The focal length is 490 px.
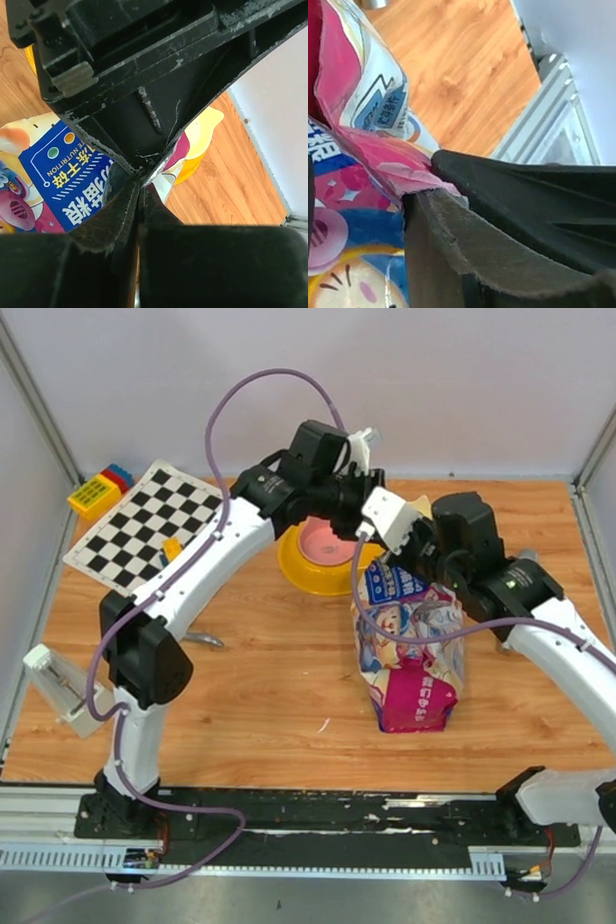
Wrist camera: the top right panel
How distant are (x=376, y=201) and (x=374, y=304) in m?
0.048

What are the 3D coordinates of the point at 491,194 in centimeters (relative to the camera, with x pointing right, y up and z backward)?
(0.8, -1.2, -14.8)

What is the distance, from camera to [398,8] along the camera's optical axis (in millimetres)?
494

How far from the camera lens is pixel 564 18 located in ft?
2.346

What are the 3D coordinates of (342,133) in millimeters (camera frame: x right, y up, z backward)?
(-37, 6, -149)

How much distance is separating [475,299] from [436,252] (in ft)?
0.086

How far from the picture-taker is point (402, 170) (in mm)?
144

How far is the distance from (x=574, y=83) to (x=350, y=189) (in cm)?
61.2

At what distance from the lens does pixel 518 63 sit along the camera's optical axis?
67.7 cm

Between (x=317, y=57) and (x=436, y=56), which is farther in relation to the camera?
(x=436, y=56)

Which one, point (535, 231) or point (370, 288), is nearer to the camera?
point (535, 231)

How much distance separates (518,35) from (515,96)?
0.080 meters

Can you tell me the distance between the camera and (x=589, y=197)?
0.560 ft

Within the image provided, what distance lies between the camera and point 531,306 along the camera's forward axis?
0.155ft

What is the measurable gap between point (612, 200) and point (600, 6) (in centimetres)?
55.8

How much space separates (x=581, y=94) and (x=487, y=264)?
0.755m

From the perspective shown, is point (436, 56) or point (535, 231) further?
point (436, 56)

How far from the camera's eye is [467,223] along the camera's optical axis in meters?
0.099

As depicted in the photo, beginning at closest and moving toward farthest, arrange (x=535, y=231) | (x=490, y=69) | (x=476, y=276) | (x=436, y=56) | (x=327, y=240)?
(x=476, y=276) → (x=535, y=231) → (x=327, y=240) → (x=436, y=56) → (x=490, y=69)

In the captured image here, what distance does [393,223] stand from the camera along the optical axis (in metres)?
0.236

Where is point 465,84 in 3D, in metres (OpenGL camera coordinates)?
(0.002, 0.083, -0.593)

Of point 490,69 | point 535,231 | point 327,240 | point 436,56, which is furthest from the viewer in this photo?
point 490,69

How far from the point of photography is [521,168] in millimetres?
165
